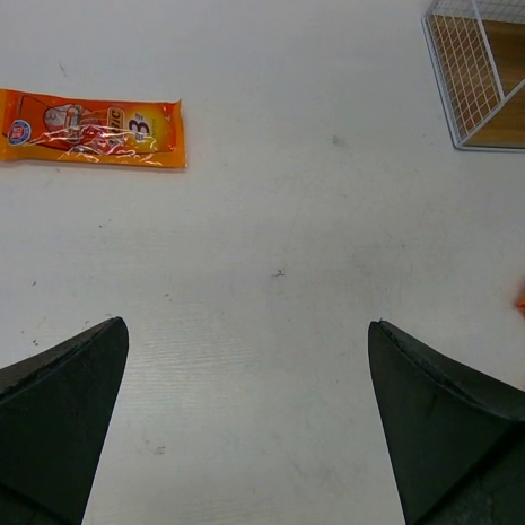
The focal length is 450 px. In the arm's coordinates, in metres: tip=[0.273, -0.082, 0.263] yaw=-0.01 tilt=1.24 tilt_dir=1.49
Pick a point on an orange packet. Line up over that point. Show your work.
Orange packet: pixel (19, 124)
Where the gripper would land: (202, 393)
Error right in the image ≈ -0.180 m
Error up in the image ≈ 0.224 m
Image right, in the arm's axes = (cos(yaw), sin(yaw)) = (cos(-0.01), sin(-0.01)) = (1.000, -0.010)
Image up, in the arm's axes = (-sin(yaw), cos(yaw)) = (0.010, 1.000)
Move = error right × image right + error up × image up = -0.180 × (1.000, -0.010) + 0.224 × (0.010, 1.000) = (-0.178, 0.226) m
Target = tip + move = (0.273, -0.082) + (-0.178, 0.226) = (0.095, 0.144) m
Length of the move = √((-0.178)² + 0.226²) = 0.288 m
Lined up before moving (within 0.02 m)? 0.288 ≥ 0.02, so no
